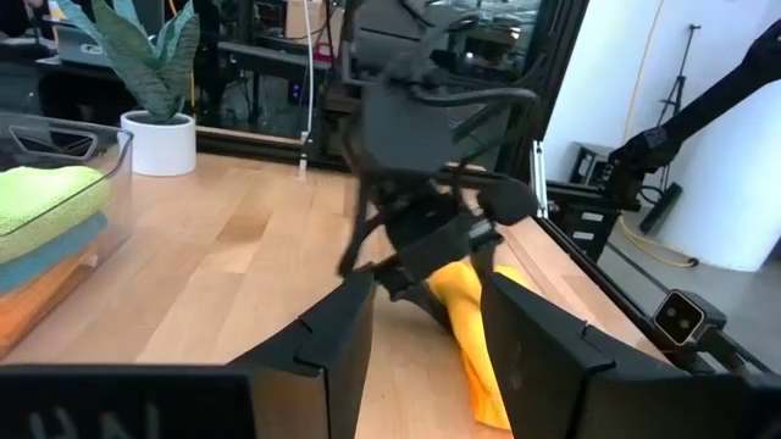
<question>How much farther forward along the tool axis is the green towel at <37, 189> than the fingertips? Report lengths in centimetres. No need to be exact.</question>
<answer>18 centimetres.</answer>
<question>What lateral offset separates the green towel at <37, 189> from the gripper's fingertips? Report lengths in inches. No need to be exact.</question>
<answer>Left: 11 inches.</answer>
